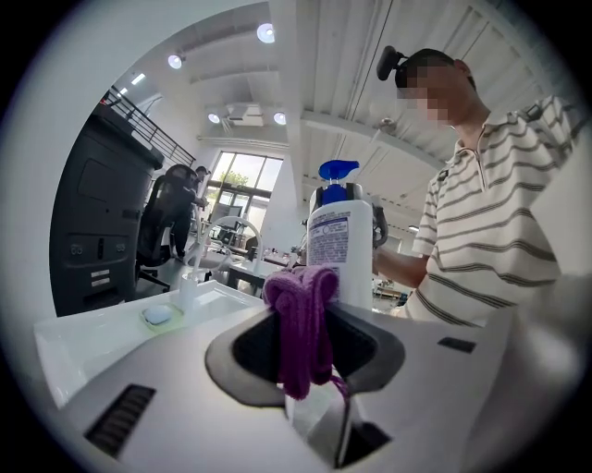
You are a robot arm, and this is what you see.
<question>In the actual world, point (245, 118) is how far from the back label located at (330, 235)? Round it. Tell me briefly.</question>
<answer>About 6.7 meters apart.</answer>
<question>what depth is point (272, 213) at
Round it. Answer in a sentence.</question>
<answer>I'd say 5.2 meters.</answer>
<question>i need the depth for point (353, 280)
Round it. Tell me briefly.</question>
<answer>0.1 meters from the camera.</answer>
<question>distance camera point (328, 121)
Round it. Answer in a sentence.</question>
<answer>That's 1.5 meters.</answer>
